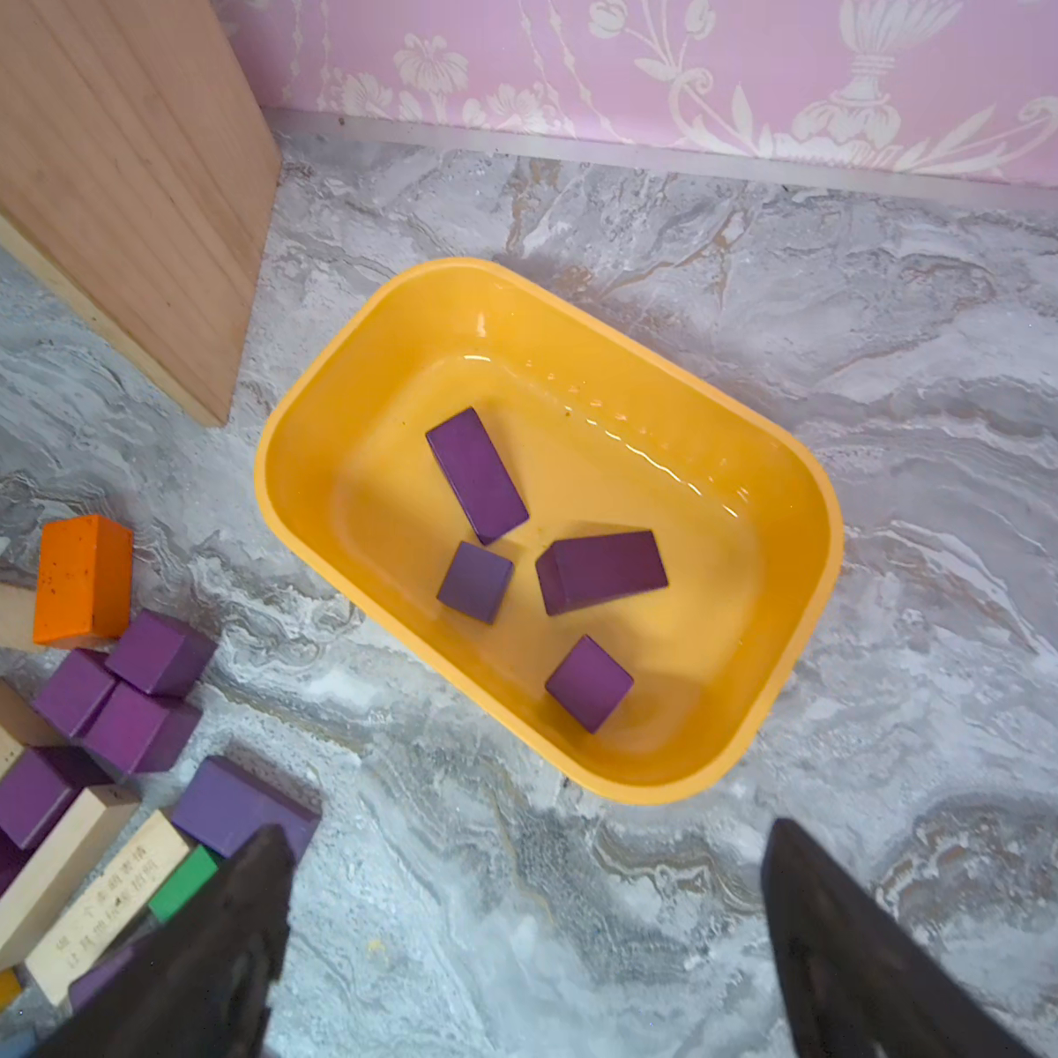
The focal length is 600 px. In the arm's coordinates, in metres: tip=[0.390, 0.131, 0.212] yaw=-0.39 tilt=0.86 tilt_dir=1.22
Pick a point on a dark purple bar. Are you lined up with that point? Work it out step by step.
Dark purple bar: pixel (590, 570)
Going straight down, the gripper lands at: (538, 809)
Gap right in the image ≈ 0.026 m
Gap up in the image ≈ 0.100 m
Image right, in the arm's axes = (cos(yaw), sin(yaw)) = (cos(-0.39), sin(-0.39)) = (0.925, -0.380)
Image up, in the arm's axes = (-sin(yaw), cos(yaw)) = (0.380, 0.925)
Move = gap right × image right + gap up × image up = 0.026 × (0.925, -0.380) + 0.100 × (0.380, 0.925) = (0.062, 0.083) m
Target = tip + move = (0.390, 0.131) + (0.062, 0.083) = (0.452, 0.214) m
Distance to move = √(0.062² + 0.083²) = 0.104 m
Lined up (within 0.02 m)? 0.104 ≥ 0.02, so no
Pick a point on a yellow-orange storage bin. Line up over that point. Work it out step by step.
Yellow-orange storage bin: pixel (625, 446)
Going straight down, the gripper lands at: (538, 809)
Gap right in the image ≈ 0.049 m
Gap up in the image ≈ 0.171 m
Image right, in the arm's axes = (cos(yaw), sin(yaw)) = (cos(-0.39), sin(-0.39)) = (0.925, -0.380)
Image up, in the arm's axes = (-sin(yaw), cos(yaw)) = (0.380, 0.925)
Move = gap right × image right + gap up × image up = 0.049 × (0.925, -0.380) + 0.171 × (0.380, 0.925) = (0.110, 0.140) m
Target = tip + move = (0.390, 0.131) + (0.110, 0.140) = (0.500, 0.271) m
Distance to move = √(0.110² + 0.140²) = 0.178 m
Lined up before the move (within 0.02 m)? 0.178 ≥ 0.02, so no
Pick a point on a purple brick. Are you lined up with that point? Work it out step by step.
Purple brick: pixel (460, 443)
Going straight down, the gripper lands at: (538, 809)
Gap right in the image ≈ -0.040 m
Gap up in the image ≈ 0.165 m
Image right, in the arm's axes = (cos(yaw), sin(yaw)) = (cos(-0.39), sin(-0.39)) = (0.925, -0.380)
Image up, in the arm's axes = (-sin(yaw), cos(yaw)) = (0.380, 0.925)
Move = gap right × image right + gap up × image up = -0.040 × (0.925, -0.380) + 0.165 × (0.380, 0.925) = (0.026, 0.168) m
Target = tip + move = (0.390, 0.131) + (0.026, 0.168) = (0.416, 0.299) m
Distance to move = √(0.026² + 0.168²) = 0.170 m
Lined up (within 0.02 m)? 0.170 ≥ 0.02, so no
